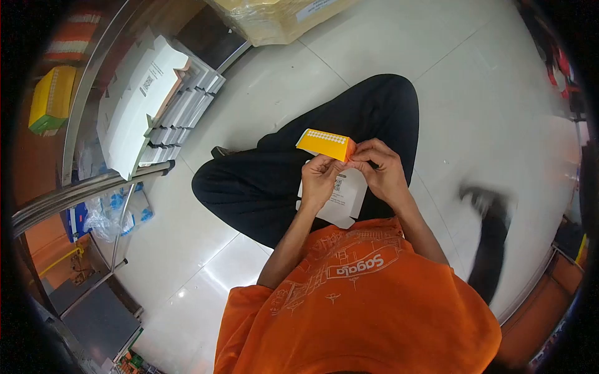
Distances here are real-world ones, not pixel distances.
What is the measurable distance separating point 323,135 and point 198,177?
32.0 centimetres

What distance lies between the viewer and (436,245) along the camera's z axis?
305 millimetres

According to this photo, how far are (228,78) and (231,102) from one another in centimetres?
11.9

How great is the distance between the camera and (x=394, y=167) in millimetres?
276

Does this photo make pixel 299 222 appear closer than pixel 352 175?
Yes

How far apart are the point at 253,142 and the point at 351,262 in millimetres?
439

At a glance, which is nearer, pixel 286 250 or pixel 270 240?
pixel 286 250

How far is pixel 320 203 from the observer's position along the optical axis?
13.94 inches

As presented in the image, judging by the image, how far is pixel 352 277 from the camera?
251mm

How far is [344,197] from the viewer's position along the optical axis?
17.20 inches

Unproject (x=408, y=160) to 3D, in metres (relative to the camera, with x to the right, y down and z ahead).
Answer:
(0.256, -0.070, 0.414)

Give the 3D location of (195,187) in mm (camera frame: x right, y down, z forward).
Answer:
(-269, -3, 427)

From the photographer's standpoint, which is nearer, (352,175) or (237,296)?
(237,296)

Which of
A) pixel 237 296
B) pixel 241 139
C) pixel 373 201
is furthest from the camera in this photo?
pixel 241 139

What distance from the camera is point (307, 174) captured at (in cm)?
35.3

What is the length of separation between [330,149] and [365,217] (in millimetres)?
170

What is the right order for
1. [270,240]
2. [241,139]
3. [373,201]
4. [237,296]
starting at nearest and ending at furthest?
[237,296] → [373,201] → [270,240] → [241,139]

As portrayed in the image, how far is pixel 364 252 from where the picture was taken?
0.284m

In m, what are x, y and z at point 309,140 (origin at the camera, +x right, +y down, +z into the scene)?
(0.012, -0.095, 0.369)

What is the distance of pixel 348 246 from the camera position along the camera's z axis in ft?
1.040

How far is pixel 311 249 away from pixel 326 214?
0.296 ft

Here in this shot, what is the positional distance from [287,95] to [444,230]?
76.8 centimetres

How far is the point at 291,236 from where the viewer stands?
1.180 feet
